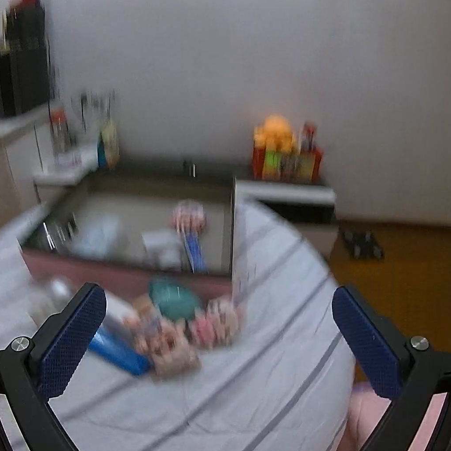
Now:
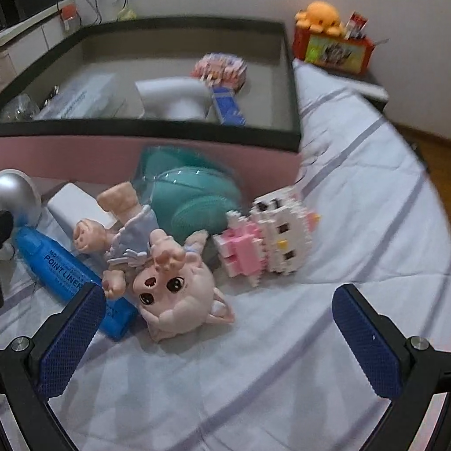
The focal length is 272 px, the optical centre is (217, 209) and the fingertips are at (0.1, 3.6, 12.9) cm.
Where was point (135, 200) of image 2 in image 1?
[151, 306]
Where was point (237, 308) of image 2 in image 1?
[202, 359]
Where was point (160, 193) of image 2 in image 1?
[161, 302]
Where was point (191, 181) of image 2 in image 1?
[175, 295]
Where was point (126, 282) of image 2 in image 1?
[147, 344]
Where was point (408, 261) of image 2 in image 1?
[304, 333]
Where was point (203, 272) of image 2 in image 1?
[184, 338]
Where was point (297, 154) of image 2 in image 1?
[230, 283]
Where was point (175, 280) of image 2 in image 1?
[171, 342]
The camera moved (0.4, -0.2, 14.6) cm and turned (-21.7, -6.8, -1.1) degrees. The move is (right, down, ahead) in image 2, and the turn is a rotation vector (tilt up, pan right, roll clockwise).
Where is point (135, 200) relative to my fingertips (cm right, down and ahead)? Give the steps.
In image 1: (151, 306)
Lens distortion: too large to triangulate
Depth by eye ≈ 11.7 cm
Right of the camera = (x - centre x) · depth / focal length = (135 - 217) · 11.7 / 272 = -3.5 cm
Down from the camera = (y - centre y) · depth / focal length = (200 - 209) · 11.7 / 272 = -0.4 cm
From the fingertips = (right, down, depth) - fingertips = (-3.5, -0.4, 11.7) - (0.1, 3.6, 12.9) = (-3.6, -4.0, -1.2) cm
Would closing now pinch that exact spot? no
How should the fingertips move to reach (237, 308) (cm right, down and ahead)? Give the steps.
In image 1: (202, 359)
Lens distortion: too large to triangulate
Depth by eye ≈ 13.6 cm
Right of the camera ≈ 1.1 cm
Down from the camera ≈ 5.2 cm
From the fingertips = (right, down, depth) - fingertips = (1.1, 5.2, 13.6) - (0.1, 3.6, 12.9) = (1.0, 1.6, 0.7) cm
Would closing now pinch that exact spot? maybe
